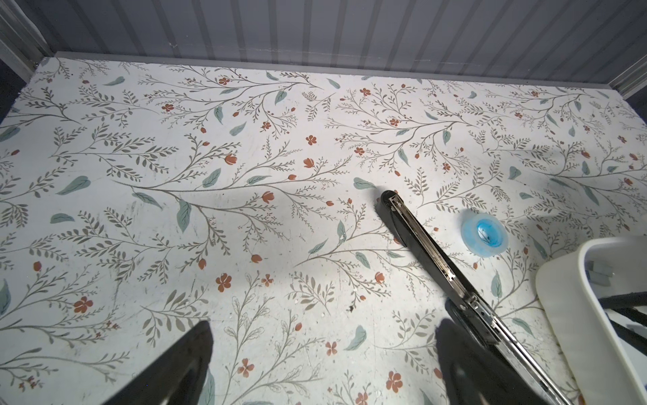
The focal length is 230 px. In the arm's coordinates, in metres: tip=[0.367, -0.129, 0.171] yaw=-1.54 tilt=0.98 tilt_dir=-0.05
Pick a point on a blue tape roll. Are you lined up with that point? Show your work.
Blue tape roll: pixel (484, 234)
Spot straight below the gripper: (303, 336)
Error right in the picture: about 0.238 m
Error up in the picture: about 0.111 m
Picture right, in the arm's axes = (cos(yaw), sin(yaw)) = (cos(-1.54), sin(-1.54)) = (0.031, -1.000)
Picture up, in the arm's axes = (-sin(yaw), cos(yaw)) = (1.000, 0.031)
Move = error right * picture right + error up * picture up = 0.238 * (0.031, -1.000) + 0.111 * (1.000, 0.031) = (0.118, -0.235) m
Target = tip + move = (0.367, -0.129) + (0.118, -0.235) = (0.485, -0.364) m
Length of the move = sqrt(0.118^2 + (-0.235)^2) = 0.263 m
Lined up (within 0.02 m)? 0.263 >= 0.02, so no
